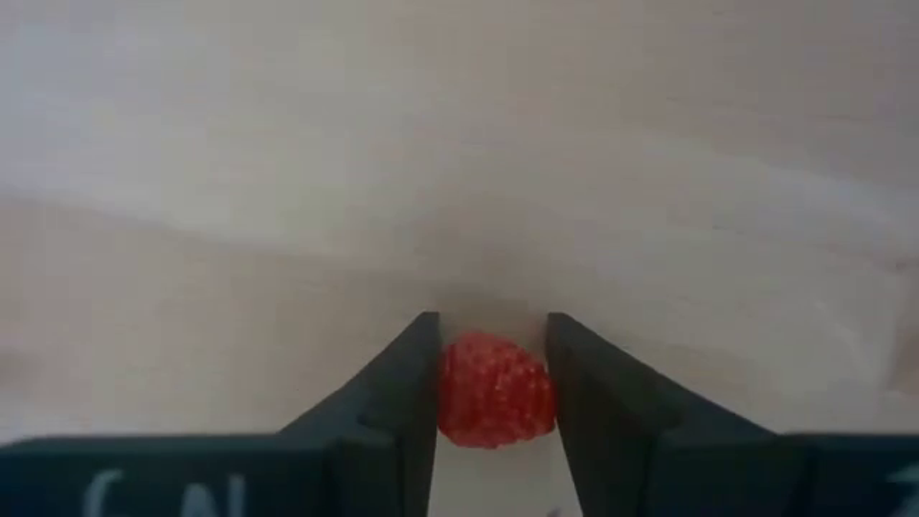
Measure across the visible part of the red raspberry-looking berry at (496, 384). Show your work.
True span: about 2.3 cm
Edges: (496, 336), (496, 447)
Span in the image = 447 - 336 = 111 px
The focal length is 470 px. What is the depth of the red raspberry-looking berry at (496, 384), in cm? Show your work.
Depth = focal length * true span / span in the image = 470 * 2.3 / 111 = 9.7 cm
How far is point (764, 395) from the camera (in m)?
0.116
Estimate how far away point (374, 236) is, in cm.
11.7
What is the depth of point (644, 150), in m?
0.116
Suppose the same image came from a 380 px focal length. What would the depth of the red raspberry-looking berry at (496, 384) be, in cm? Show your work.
Depth = focal length * true span / span in the image = 380 * 2.3 / 111 = 7.9 cm
